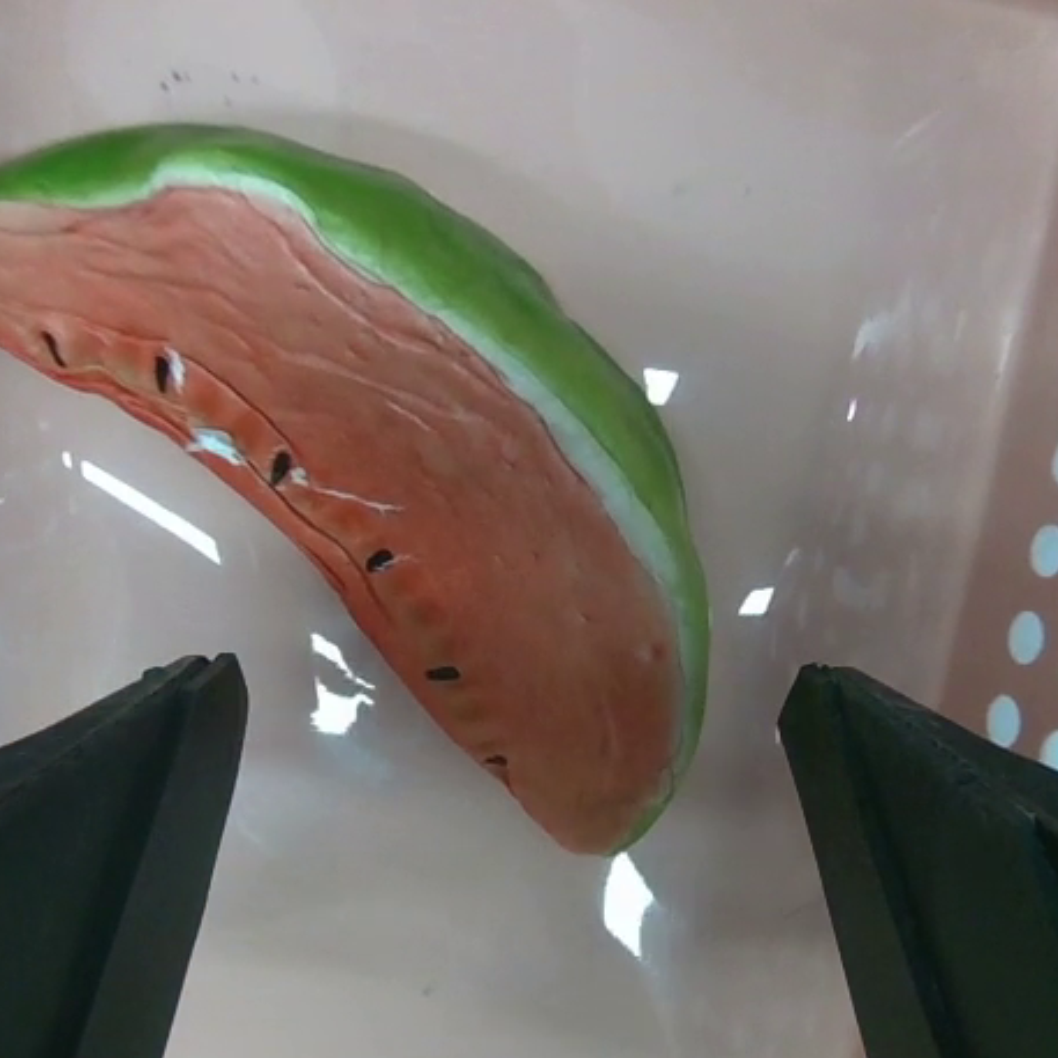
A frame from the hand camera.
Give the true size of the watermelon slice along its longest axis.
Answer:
Lengthwise, the watermelon slice comes in at around 4.7 in.
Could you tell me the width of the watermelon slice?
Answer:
Width-wise, the watermelon slice comes in at 2.0 in.
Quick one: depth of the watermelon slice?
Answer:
The watermelon slice appears at a camera distance of 5.2 in.
